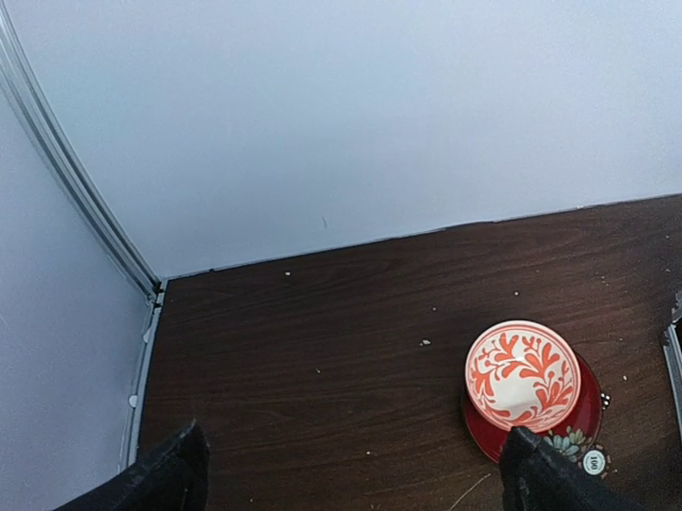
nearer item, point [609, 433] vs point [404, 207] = point [609, 433]
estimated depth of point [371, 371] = 38.8 cm
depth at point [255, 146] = 40.4 cm
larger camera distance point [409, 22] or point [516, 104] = point [516, 104]
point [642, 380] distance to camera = 31.4 cm
